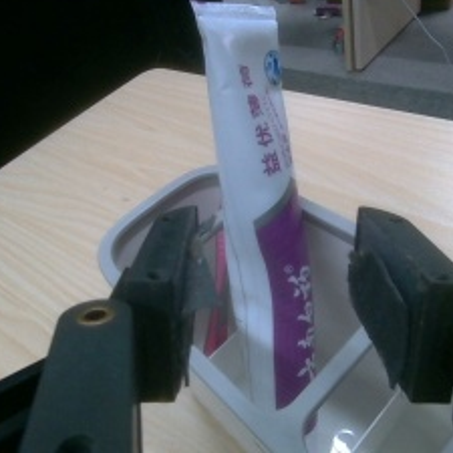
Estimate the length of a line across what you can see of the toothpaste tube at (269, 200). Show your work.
Actual size ≈ 2.7 cm
Endpoints: (225, 206), (297, 197)
Apparent size = √((297 - 225)² + (206 - 197)²) = 73 px
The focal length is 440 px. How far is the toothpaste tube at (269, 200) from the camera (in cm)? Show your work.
Distance from the camera = focal length × actual size / apparent size = 440 × 2.7 / 73 = 16.3 cm
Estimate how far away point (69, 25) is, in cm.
86.1
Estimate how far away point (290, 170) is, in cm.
16.3
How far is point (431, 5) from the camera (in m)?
1.892
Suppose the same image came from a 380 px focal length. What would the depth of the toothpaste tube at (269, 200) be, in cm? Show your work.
Distance from the camera = focal length × actual size / apparent size = 380 × 2.7 / 73 = 14.1 cm
